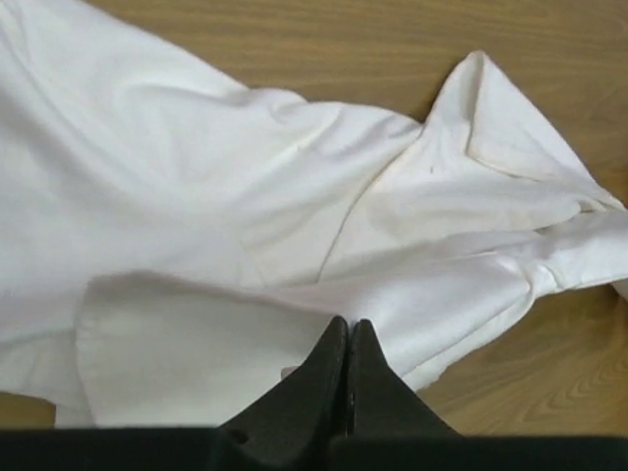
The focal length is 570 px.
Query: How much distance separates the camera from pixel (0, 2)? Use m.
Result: Seen from the camera, pixel (0, 2) lies at a depth of 0.288 meters.
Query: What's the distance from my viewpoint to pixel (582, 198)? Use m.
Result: Pixel (582, 198) is at a depth of 0.484 meters.
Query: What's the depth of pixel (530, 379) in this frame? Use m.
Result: Pixel (530, 379) is at a depth of 0.488 meters.
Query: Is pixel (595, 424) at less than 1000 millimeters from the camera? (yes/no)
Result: Yes.
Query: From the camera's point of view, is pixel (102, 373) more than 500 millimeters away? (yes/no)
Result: No.
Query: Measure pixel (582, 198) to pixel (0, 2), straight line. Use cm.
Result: The distance separating pixel (582, 198) and pixel (0, 2) is roughly 44.3 centimeters.
